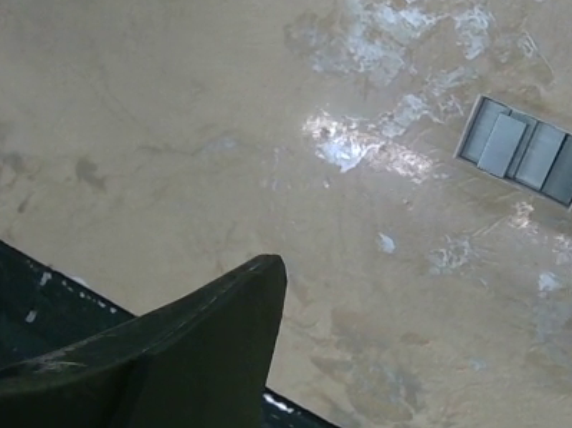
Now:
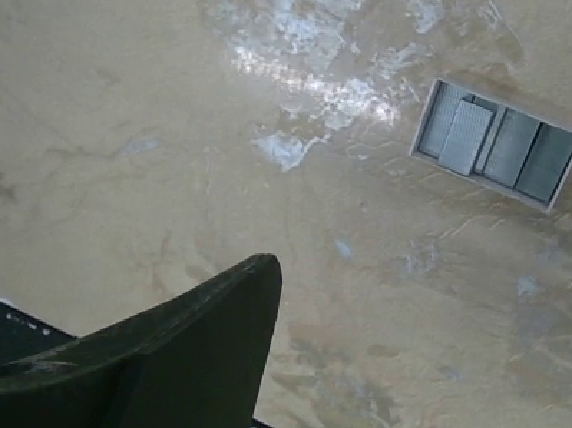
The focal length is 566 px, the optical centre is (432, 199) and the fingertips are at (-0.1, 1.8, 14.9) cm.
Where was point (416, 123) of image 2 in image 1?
[460, 134]
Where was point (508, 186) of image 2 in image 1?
[535, 190]
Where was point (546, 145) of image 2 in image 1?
[570, 154]
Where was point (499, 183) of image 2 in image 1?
[528, 187]
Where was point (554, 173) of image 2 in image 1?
out of view
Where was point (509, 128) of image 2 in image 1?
[539, 138]
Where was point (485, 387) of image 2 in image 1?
[505, 376]
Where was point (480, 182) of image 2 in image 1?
[512, 184]
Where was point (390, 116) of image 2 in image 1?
[438, 127]
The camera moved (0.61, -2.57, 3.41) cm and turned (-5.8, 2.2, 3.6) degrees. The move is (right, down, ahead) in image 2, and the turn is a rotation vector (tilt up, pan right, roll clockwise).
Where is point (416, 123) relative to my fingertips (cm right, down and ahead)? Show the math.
In image 1: (460, 134)
Lens distortion: small
Corrected for the turn = (460, 134) rotated by (5.8, -2.2, -3.6) degrees = (433, 74)
Shift in y = 74 - 123 = -49 px
Pixels from centre = 74 - 199 = -125 px
Depth = (focal length × move down - pixels from centre × move ahead) / shift = (566 × (-2.57) - (-125) × 3.41) / (-49) = (-1454.62 - (-426.25)) / (-49) = -1028.37 / (-49) = 21.0 cm
Right of the camera = (x - centre x) × depth / focal length = (416 - 432) × 21.0 / 566 = -0.6 cm
Down from the camera = (y - centre y) × depth / focal length = (123 - 199) × 21.0 / 566 = -2.8 cm
Offset = (right, down, depth) - fingertips = (-0.6, -2.8, 21.0) - (-0.1, 1.8, 14.9) = (-0.5, -4.6, 6.1) cm
Between the fingers? no
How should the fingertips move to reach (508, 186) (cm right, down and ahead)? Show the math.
In image 1: (535, 190)
Lens distortion: small
Corrected for the turn = (535, 190) rotated by (5.8, -2.2, -3.6) degrees = (511, 127)
Shift in y = 127 - 186 = -59 px
Pixels from centre = 127 - 199 = -72 px
Depth = (focal length × move down - pixels from centre × move ahead) / shift = (566 × (-2.57) - (-72) × 3.41) / (-59) = (-1454.62 - (-245.52)) / (-59) = -1209.1 / (-59) = 20.5 cm
Right of the camera = (x - centre x) × depth / focal length = (508 - 432) × 20.5 / 566 = 2.8 cm
Down from the camera = (y - centre y) × depth / focal length = (186 - 199) × 20.5 / 566 = -0.5 cm
Offset = (right, down, depth) - fingertips = (2.8, -0.5, 20.5) - (-0.1, 1.8, 14.9) = (2.9, -2.3, 5.6) cm
Between the fingers? no
